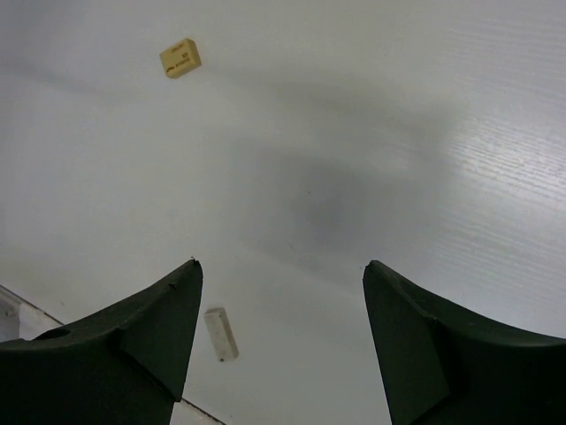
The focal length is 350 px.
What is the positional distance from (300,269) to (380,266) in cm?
18.3

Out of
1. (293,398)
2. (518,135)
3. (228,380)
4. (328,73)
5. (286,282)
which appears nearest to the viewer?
(518,135)

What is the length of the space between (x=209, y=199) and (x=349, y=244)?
0.458 feet

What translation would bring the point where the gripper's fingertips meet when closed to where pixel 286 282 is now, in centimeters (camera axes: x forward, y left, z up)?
(17.2, 0.0, -3.9)

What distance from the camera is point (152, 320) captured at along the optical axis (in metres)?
0.093

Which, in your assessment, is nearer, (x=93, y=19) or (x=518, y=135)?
(x=518, y=135)

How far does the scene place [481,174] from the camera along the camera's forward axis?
24.5 centimetres

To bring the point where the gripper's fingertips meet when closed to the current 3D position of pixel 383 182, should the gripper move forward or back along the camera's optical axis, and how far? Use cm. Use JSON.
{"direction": "forward", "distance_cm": 12.3}

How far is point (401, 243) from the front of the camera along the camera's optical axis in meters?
0.275

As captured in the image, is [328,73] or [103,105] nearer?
[328,73]

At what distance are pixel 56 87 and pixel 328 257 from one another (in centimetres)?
34.8

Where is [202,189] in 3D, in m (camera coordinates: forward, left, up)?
(0.334, 0.084, 0.027)

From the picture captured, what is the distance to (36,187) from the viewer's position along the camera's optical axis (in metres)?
0.422

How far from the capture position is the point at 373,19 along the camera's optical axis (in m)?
0.250

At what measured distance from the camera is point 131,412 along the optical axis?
0.262 ft

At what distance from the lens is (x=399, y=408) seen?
0.105 m

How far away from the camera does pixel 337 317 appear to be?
309 mm

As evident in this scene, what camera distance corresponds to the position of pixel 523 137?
23.2cm

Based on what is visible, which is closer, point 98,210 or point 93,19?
point 93,19

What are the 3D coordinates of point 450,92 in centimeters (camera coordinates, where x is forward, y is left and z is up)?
(24.2, -11.3, 8.7)

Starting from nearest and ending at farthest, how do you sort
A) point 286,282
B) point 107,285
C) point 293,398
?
point 286,282
point 293,398
point 107,285

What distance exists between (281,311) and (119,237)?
0.665 feet

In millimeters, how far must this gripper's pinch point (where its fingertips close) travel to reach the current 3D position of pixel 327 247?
154

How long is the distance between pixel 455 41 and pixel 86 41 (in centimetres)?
34.4

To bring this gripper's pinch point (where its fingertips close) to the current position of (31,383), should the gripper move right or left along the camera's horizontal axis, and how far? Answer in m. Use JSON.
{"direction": "left", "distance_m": 0.035}

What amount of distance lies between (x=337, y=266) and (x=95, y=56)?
1.041 feet

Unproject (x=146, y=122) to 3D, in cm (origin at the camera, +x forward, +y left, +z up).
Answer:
(34.2, 14.1, 9.3)
